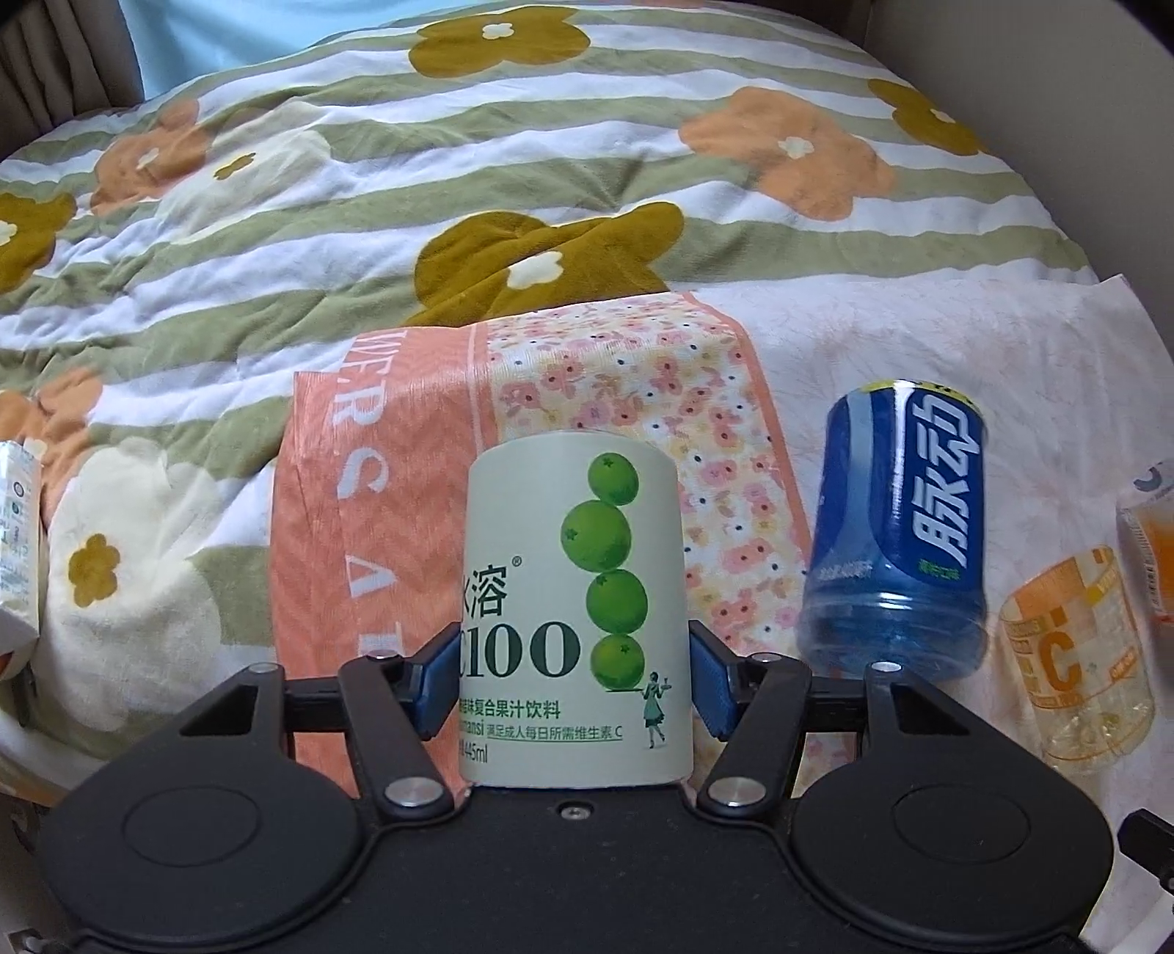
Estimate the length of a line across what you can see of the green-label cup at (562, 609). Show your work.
Real size ≈ 5.0 cm
Edges: (463, 611), (687, 608)
Size in pixels = √((687 - 463)² + (611 - 608)²) = 224 px
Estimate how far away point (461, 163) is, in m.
0.504
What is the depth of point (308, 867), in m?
0.044
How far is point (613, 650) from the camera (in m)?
0.107
